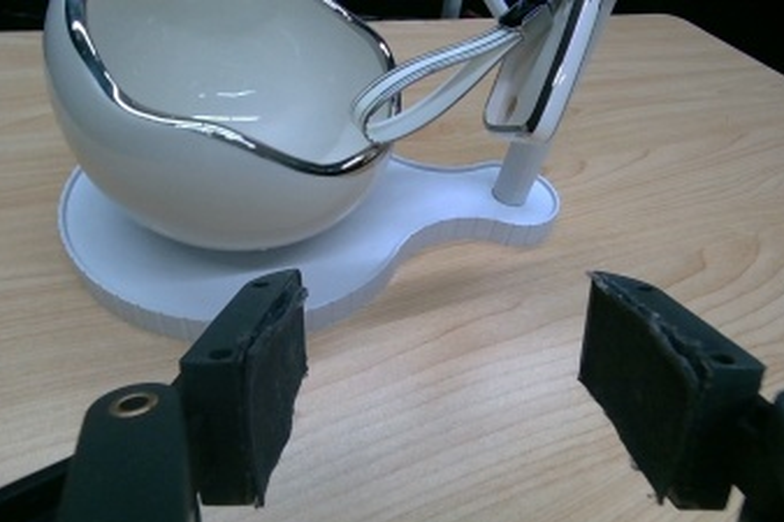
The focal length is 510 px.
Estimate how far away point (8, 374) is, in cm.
19.0
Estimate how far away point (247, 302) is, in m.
0.085
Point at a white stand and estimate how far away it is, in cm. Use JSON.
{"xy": [165, 284], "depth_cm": 21.2}
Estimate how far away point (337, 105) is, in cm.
24.9
